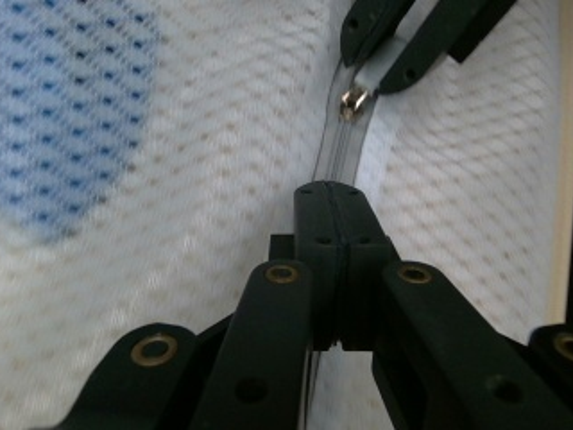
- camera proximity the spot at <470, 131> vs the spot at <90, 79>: The spot at <90, 79>
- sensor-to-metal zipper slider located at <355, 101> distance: 12 cm
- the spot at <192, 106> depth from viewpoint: 12 cm
